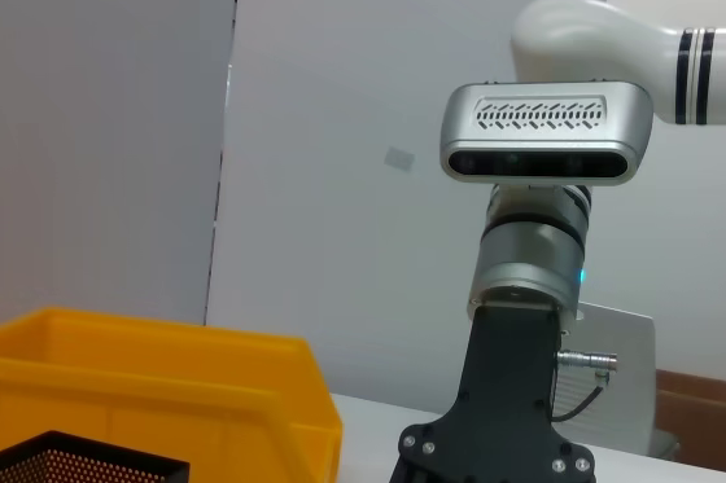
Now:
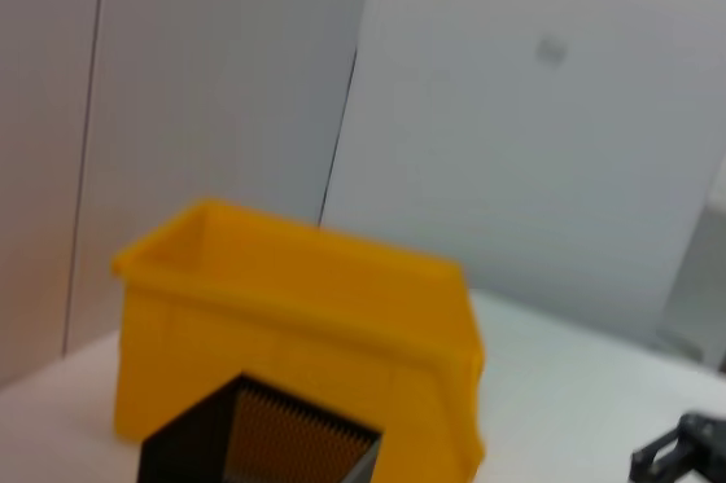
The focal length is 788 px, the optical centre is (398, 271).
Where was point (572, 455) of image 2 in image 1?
out of view
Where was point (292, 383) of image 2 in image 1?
hidden
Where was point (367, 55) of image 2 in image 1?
[231, 184]
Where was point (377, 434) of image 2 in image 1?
[180, 466]
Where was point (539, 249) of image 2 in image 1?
[419, 349]
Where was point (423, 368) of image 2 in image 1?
[254, 422]
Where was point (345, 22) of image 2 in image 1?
[204, 155]
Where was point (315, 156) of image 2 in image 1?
[187, 282]
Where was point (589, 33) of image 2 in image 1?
[431, 144]
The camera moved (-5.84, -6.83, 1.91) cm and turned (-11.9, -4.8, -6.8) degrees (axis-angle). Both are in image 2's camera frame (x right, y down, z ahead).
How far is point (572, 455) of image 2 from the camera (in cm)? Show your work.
Match in image 1: out of view, so can't triangulate
Estimated depth ~ 58.3 cm
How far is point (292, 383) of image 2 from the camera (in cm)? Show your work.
Match in image 1: hidden, so can't triangulate
Estimated depth ~ 43.7 cm
